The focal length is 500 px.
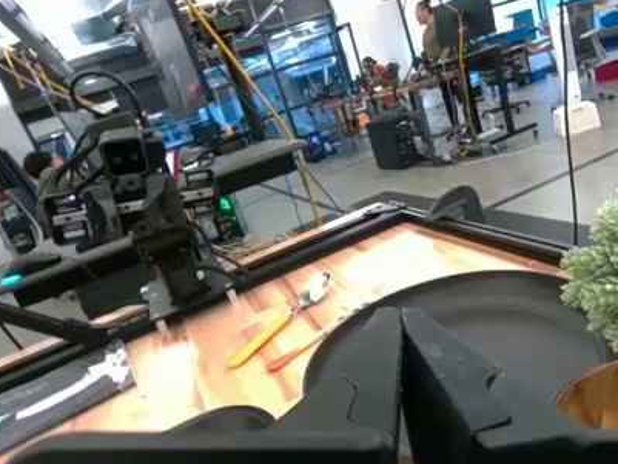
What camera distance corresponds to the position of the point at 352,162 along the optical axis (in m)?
5.874

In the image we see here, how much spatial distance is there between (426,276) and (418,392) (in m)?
0.535

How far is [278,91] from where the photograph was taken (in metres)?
5.555

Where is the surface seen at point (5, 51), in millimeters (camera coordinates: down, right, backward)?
(-1586, -2653, -4653)

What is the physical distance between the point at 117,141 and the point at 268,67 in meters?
5.195

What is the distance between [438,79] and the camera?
452.3 cm

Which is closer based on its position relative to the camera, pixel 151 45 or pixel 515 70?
pixel 151 45

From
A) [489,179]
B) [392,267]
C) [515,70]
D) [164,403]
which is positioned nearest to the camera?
[164,403]

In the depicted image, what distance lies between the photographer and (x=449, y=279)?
501 mm

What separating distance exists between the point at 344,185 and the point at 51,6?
9.983ft

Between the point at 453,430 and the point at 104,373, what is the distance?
64.6 cm

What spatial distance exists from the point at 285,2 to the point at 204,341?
549.1 cm

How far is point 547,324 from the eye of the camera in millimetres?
415

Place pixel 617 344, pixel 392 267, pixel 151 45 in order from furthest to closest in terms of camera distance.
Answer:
pixel 151 45 > pixel 392 267 > pixel 617 344

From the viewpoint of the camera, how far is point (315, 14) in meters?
5.558

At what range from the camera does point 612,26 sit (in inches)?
190.69

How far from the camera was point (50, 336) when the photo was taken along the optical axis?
0.777m

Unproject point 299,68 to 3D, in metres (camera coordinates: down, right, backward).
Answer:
(-1.795, -0.086, -5.551)

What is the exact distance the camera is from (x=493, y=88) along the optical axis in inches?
186.87

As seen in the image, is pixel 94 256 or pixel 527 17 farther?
pixel 527 17

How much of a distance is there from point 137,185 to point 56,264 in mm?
687

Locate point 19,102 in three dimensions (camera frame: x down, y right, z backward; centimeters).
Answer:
(-125.5, -279.1, -511.3)

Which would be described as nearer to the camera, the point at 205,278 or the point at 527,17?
the point at 205,278
